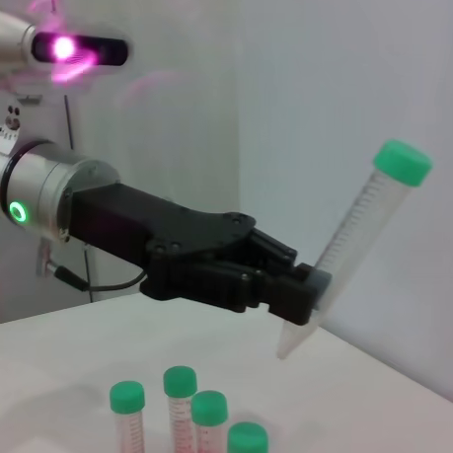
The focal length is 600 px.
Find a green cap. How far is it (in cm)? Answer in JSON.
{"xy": [127, 393], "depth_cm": 29.6}
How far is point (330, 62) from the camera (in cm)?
62.5
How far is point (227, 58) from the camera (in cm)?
108.6
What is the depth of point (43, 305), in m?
2.119
